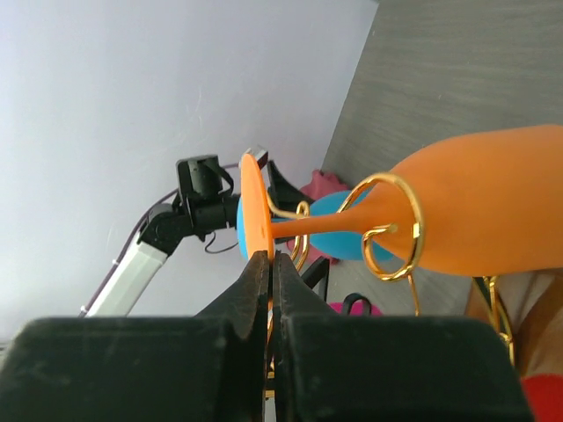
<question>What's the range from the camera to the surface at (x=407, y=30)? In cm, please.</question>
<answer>58.7 cm.</answer>
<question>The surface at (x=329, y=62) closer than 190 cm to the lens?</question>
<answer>Yes.</answer>
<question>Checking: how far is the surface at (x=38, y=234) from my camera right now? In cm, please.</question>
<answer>76.6 cm.</answer>
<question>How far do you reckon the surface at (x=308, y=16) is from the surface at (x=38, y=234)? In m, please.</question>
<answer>0.754 m.</answer>
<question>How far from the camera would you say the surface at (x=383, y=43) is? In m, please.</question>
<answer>0.651 m.</answer>
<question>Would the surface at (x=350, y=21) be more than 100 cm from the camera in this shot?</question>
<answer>No.</answer>
